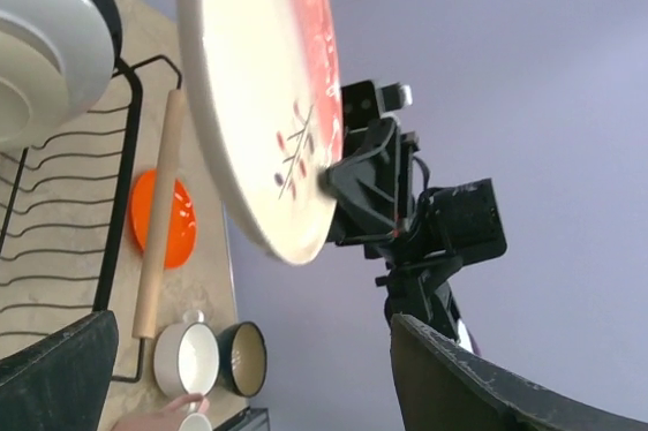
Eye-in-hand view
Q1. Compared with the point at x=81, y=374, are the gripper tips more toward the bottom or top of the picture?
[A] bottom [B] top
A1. [B]

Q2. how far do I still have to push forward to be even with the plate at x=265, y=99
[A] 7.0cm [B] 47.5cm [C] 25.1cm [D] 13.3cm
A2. [D]

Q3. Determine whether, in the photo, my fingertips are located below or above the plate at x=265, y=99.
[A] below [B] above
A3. [A]

